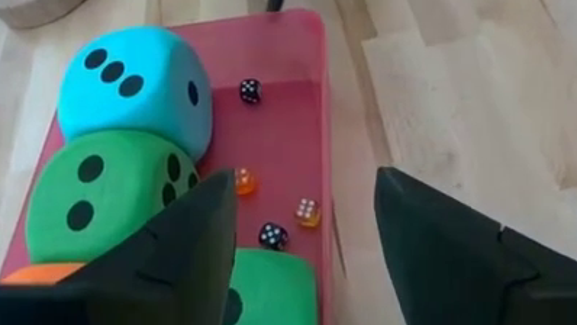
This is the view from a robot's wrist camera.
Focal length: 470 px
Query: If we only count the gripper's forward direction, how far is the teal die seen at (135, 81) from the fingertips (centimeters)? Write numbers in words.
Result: Eighteen centimetres
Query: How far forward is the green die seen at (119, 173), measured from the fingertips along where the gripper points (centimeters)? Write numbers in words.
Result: Thirteen centimetres
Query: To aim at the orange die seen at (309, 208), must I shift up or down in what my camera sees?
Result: Down
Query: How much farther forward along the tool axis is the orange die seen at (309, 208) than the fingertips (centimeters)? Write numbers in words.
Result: Sixteen centimetres
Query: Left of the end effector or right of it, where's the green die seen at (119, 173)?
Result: Left
